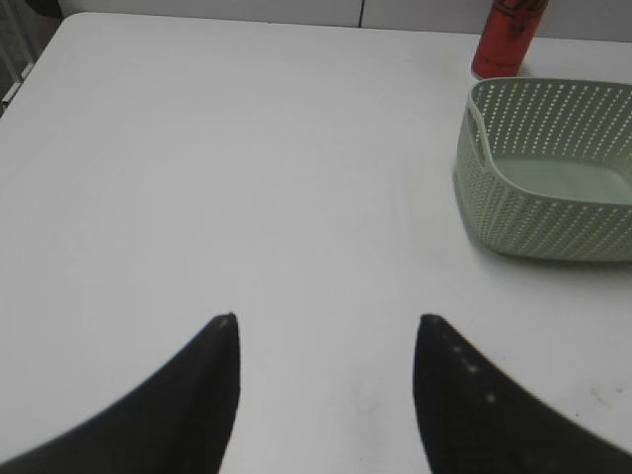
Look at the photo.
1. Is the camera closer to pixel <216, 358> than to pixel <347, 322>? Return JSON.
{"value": true}
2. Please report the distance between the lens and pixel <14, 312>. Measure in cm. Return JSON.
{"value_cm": 34.6}
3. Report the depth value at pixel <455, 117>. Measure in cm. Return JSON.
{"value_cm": 51.2}
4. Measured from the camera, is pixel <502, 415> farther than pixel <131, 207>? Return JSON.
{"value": false}
